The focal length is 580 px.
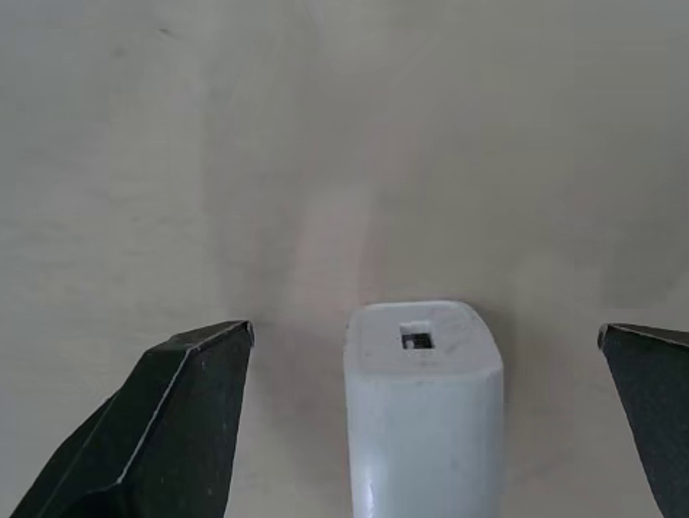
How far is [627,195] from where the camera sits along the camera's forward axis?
0.344 ft

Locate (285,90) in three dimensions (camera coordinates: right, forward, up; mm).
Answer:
(-10, 102, 29)

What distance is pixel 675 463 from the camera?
78mm

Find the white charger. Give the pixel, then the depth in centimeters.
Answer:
(425, 418), 8.7 centimeters

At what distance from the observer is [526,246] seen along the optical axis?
0.353 feet

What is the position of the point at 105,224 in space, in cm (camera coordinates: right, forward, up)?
(-4.4, 10.8, 0.6)

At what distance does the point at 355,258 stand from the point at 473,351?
0.095 feet

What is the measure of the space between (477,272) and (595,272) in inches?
0.90

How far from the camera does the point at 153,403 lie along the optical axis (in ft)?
0.22

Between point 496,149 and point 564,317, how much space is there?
0.117ft

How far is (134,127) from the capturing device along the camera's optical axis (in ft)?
0.34

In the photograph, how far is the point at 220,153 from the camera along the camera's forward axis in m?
0.10

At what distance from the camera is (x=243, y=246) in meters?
0.11

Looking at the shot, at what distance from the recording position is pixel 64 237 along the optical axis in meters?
0.11

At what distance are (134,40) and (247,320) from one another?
53mm
